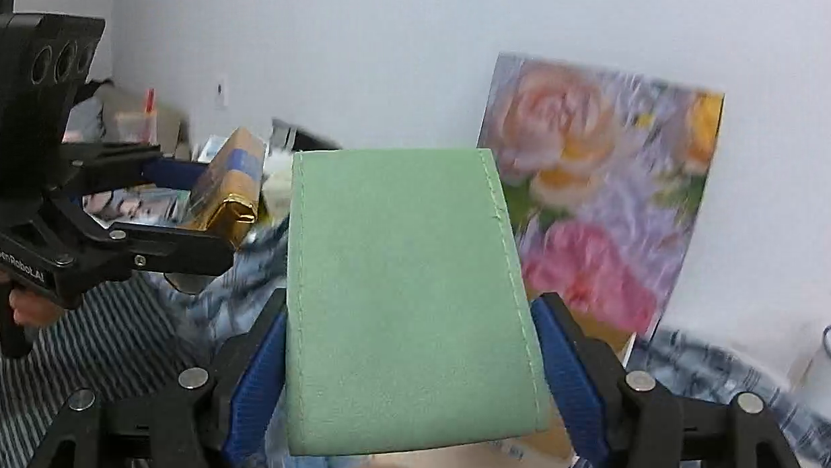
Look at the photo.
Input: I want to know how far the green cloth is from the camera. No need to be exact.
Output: 10 cm
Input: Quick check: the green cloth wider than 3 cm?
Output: Yes
